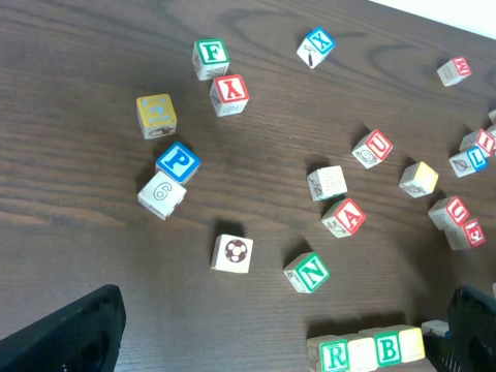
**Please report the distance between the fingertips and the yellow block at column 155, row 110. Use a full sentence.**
Measured from the fingertips, the yellow block at column 155, row 110 is 10.5 inches away.

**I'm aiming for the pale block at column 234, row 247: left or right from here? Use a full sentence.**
For alignment with the pale block at column 234, row 247, the direction of travel is left.

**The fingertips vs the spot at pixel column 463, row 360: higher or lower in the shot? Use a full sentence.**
In the shot, the fingertips appear higher than the spot at pixel column 463, row 360.

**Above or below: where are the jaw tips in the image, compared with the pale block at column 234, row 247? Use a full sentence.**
In the image, the jaw tips are below the pale block at column 234, row 247.

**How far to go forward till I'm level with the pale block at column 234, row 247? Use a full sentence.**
In the pointing direction, the distance still to close between the jaws and the pale block at column 234, row 247 is 7.0 inches.

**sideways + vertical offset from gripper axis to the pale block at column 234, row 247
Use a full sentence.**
The in-plane displacement from the gripper axis to the pale block at column 234, row 247 amounts to 1.8 inches left and 4.4 inches down.

